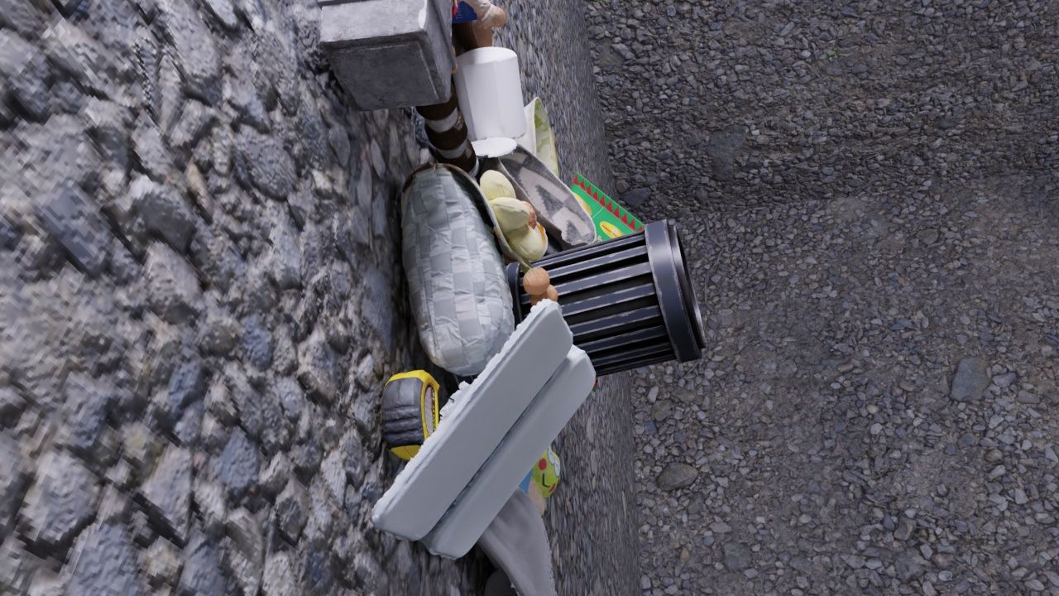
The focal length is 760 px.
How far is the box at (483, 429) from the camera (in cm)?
60.5
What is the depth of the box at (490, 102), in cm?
84.1
